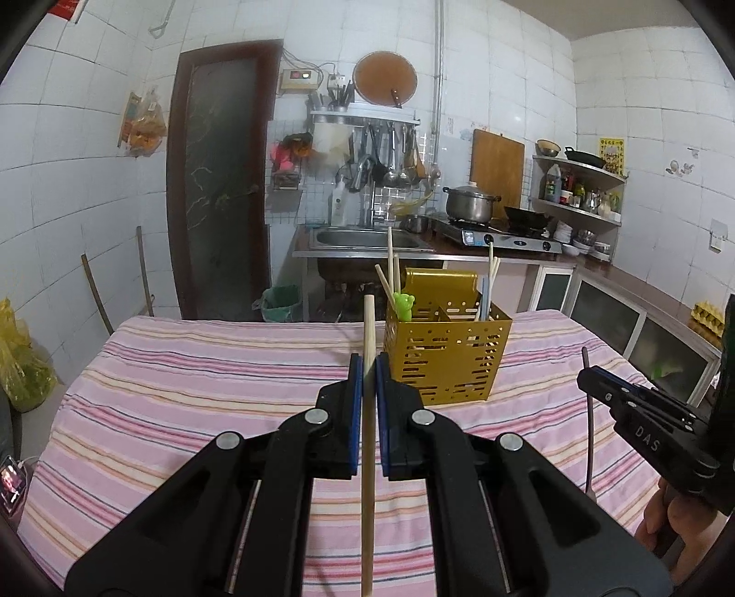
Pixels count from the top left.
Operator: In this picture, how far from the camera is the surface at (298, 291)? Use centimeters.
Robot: 152.8 cm
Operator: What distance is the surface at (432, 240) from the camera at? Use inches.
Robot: 53.9 in
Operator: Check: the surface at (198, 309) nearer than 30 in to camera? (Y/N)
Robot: N
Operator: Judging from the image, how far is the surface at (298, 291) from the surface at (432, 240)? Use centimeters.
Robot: 76.2 cm
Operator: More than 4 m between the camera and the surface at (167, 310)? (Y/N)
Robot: N
